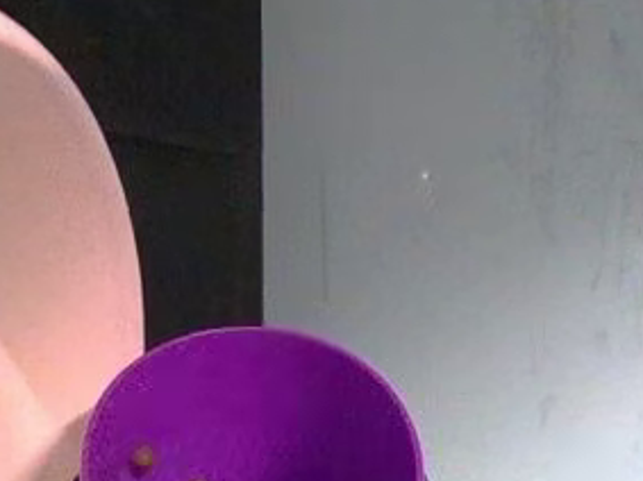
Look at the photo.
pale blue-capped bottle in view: no
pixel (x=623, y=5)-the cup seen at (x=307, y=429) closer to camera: the cup seen at (x=307, y=429)
